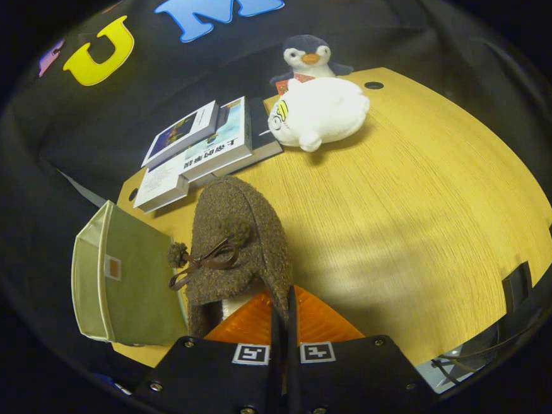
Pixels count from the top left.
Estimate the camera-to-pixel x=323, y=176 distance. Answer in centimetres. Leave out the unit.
34.1
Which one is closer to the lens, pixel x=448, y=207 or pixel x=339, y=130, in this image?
pixel x=448, y=207
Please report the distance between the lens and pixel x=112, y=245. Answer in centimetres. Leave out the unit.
23.9
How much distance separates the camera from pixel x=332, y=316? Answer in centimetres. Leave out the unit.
9.6
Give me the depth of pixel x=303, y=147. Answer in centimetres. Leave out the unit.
32.7
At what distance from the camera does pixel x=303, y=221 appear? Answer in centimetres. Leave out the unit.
31.6
